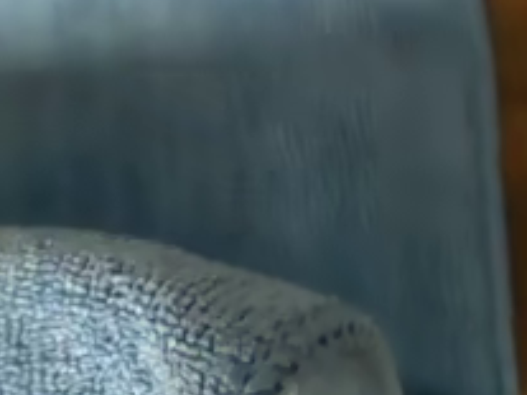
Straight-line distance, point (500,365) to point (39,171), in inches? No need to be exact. around 5 in
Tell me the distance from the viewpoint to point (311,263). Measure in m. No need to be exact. around 0.17 m
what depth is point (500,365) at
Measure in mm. around 159 mm
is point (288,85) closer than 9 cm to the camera no
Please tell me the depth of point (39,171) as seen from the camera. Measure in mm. around 208 mm
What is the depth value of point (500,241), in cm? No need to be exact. around 16 cm
